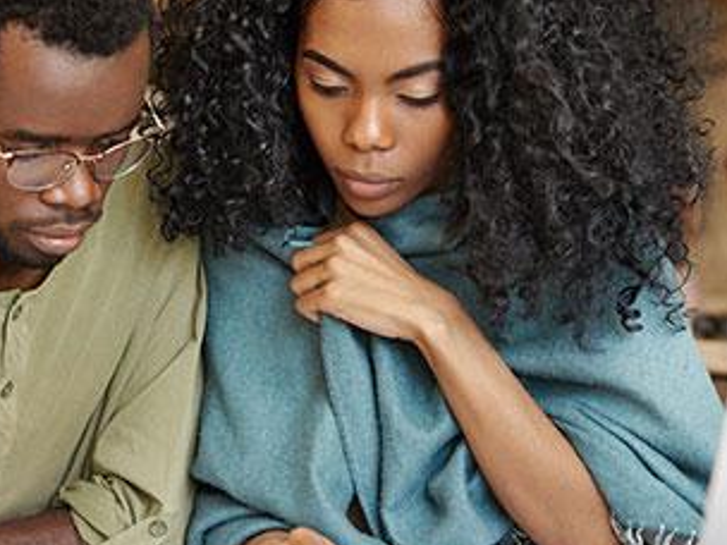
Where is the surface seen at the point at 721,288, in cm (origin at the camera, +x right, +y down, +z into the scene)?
(79, 3, 351)

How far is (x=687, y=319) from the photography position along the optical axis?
1481 mm

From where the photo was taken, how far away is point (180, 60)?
1.53 m

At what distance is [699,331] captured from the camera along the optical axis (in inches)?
116

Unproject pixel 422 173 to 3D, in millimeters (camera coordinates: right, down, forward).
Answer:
(52, -88, 1411)

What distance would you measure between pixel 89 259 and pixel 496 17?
1.44 ft

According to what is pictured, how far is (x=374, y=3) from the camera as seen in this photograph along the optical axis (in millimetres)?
1347

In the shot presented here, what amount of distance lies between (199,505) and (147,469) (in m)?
0.07

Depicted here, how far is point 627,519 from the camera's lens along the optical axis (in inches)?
53.8

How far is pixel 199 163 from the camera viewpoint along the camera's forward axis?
150cm

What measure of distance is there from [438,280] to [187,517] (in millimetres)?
323

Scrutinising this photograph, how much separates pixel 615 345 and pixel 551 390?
83mm

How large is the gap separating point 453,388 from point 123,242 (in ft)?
1.16

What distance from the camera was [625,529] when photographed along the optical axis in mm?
1364

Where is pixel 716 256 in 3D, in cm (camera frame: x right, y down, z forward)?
(78, -3, 353)

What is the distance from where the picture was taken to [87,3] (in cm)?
133

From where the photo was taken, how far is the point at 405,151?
1.37 metres

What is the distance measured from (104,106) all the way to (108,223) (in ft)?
0.62
